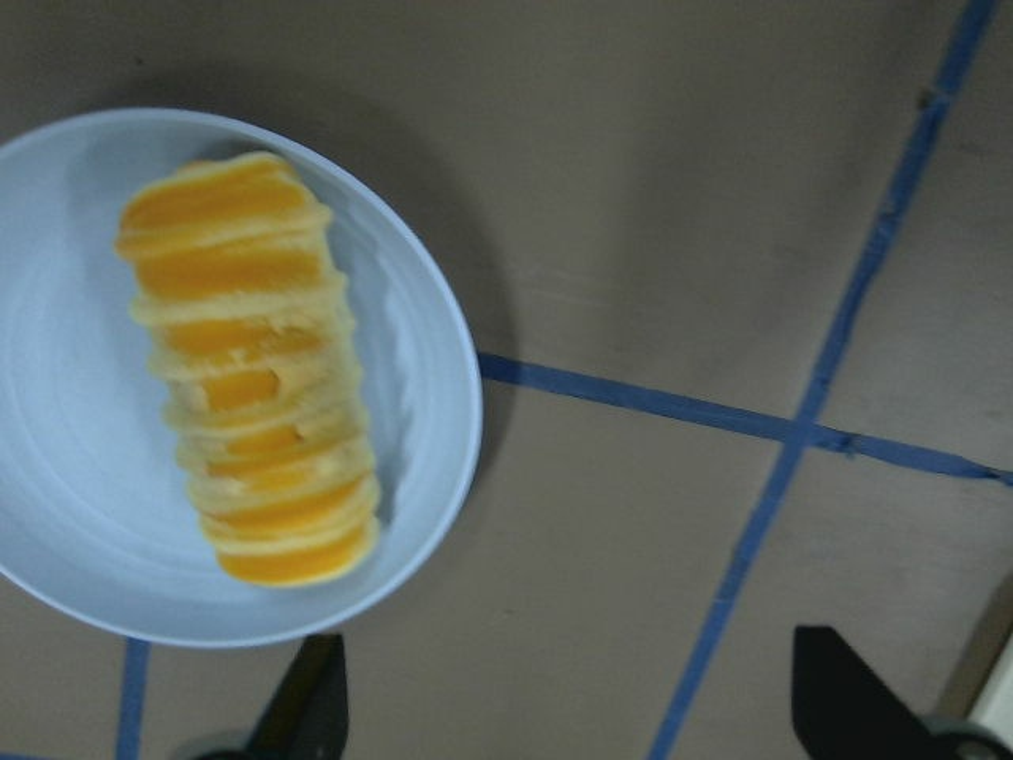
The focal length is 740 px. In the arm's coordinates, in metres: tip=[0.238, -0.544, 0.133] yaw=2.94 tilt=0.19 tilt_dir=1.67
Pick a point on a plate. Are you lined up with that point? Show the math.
Plate: pixel (100, 537)
Spot straight below the gripper: (519, 427)
Offset right in the picture ≈ -0.166 m
Offset up in the picture ≈ -0.037 m
Picture right, in the arm's axes = (cos(yaw), sin(yaw)) = (cos(2.94), sin(2.94)) = (-0.980, 0.200)
Picture up, in the arm's axes = (-sin(yaw), cos(yaw)) = (-0.200, -0.980)
Move = offset right × picture right + offset up × picture up = -0.166 × (-0.980, 0.200) + (-0.037) × (-0.200, -0.980) = (0.170, 0.003) m
Goal = tip + move = (0.238, -0.544) + (0.170, 0.003) = (0.408, -0.541) m
Length of the move = √(0.170² + 0.003²) = 0.170 m
Lined up (within 0.02 m)? 0.170 ≥ 0.02, so no
